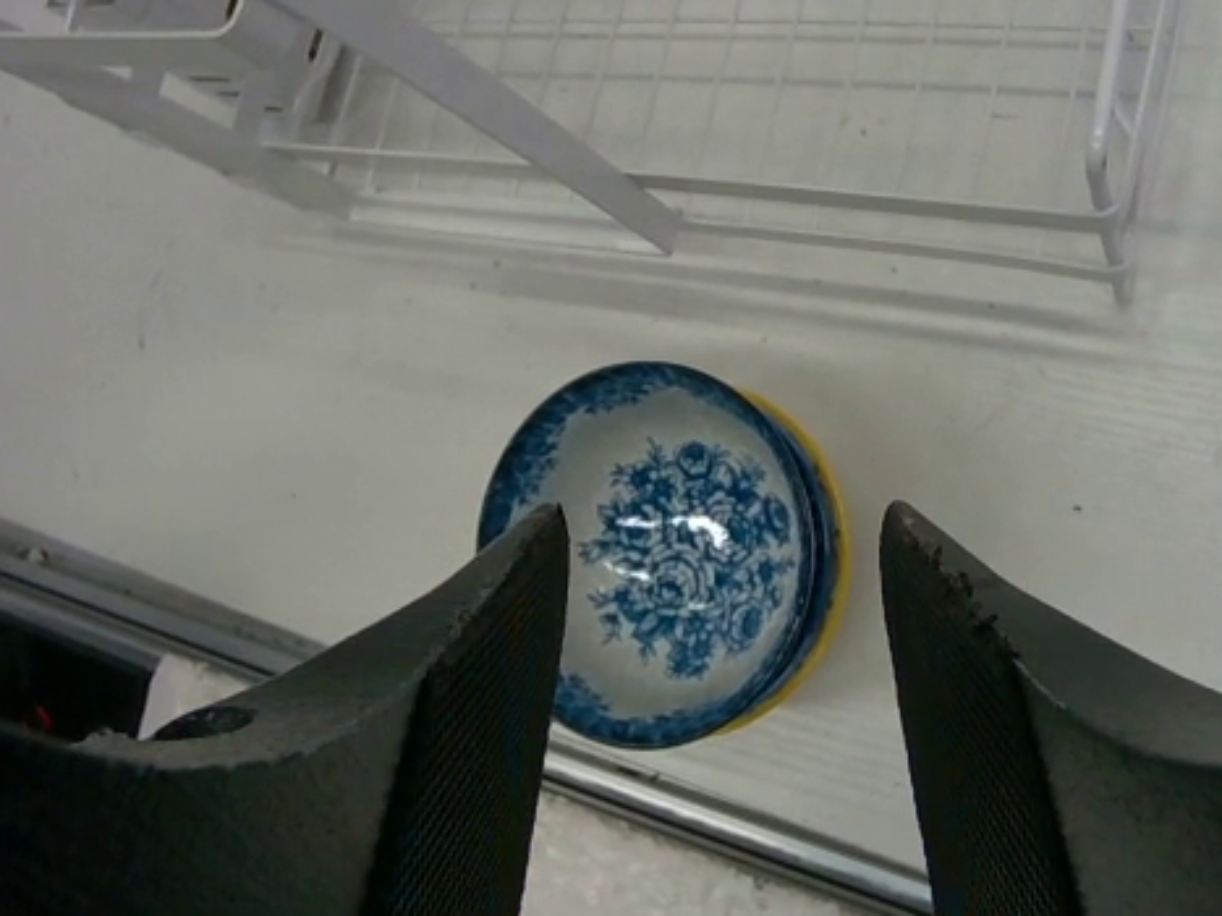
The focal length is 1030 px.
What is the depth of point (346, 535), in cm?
47.2
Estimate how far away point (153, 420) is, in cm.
53.6
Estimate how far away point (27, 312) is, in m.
0.592
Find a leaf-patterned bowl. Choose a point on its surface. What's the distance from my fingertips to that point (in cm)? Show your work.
Where the fingertips would meet: pixel (725, 504), depth: about 14.9 cm
Leaf-patterned bowl: pixel (694, 501), depth: about 36.2 cm
Forward = object depth - fingertip depth = 36.2 - 14.9 = 21.3 cm
Right of the fingertips: about -1.3 cm
Down from the fingertips: about 2.5 cm
Straight-line distance = sqrt(forward^2 + right^2 + down^2) = sqrt(21.3^2 + (-1.3)^2 + 2.5^2) = 21.5 cm
